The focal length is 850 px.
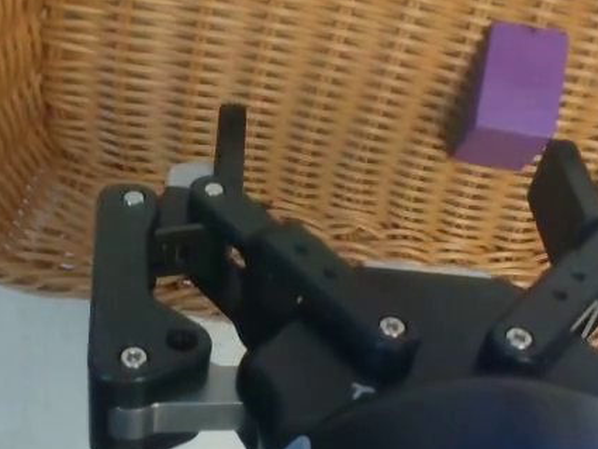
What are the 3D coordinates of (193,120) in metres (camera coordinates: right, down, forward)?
(-0.044, -0.043, 0.354)

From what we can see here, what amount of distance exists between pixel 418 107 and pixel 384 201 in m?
0.046

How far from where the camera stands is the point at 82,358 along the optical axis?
0.437 meters

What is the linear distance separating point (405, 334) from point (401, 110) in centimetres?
23.2

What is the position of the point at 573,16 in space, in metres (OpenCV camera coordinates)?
(0.104, -0.079, 0.338)

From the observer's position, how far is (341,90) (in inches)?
13.81

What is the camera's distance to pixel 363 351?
13.6 centimetres

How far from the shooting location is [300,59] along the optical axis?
1.125 ft

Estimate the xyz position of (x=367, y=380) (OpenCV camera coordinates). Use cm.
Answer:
(1.1, 2.5, 13.5)

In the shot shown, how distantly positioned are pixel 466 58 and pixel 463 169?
0.050 m

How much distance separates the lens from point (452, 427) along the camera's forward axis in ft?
0.371

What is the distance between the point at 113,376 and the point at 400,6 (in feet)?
0.773

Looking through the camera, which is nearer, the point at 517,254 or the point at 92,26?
the point at 92,26

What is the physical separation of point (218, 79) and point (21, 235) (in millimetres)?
101

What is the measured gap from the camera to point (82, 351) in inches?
17.09

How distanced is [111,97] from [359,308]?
23.5cm

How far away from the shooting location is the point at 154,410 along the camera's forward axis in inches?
5.57

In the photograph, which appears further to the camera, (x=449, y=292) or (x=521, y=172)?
(x=521, y=172)

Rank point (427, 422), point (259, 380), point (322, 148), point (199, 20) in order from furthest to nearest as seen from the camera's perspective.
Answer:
point (322, 148) → point (199, 20) → point (259, 380) → point (427, 422)

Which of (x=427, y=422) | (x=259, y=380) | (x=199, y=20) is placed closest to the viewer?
(x=427, y=422)

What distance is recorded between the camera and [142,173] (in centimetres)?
36.7

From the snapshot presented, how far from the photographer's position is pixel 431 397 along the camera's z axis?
118 millimetres

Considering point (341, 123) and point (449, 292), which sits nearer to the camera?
point (449, 292)
